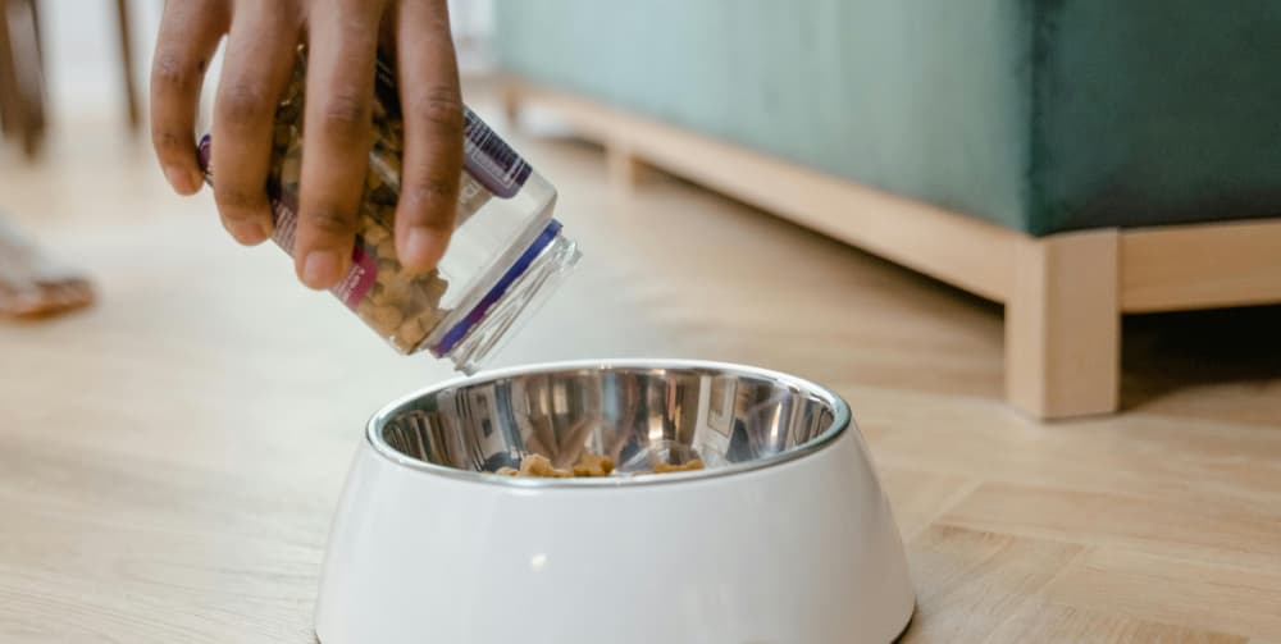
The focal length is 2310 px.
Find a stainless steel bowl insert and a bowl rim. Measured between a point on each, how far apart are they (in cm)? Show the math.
Stainless steel bowl insert: pixel (610, 421), depth: about 85.8 cm
Bowl rim: pixel (615, 482), depth: about 69.6 cm
Offset in the image plane: about 1.2 cm
Depth offset = 85.8 - 69.6 = 16.2 cm
Distance = sqrt(offset in the image plane^2 + depth offset^2) = sqrt(1.2^2 + 16.2^2) = 16.2 cm
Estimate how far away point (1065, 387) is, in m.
1.002
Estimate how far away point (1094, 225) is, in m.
0.986
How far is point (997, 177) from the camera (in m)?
0.998
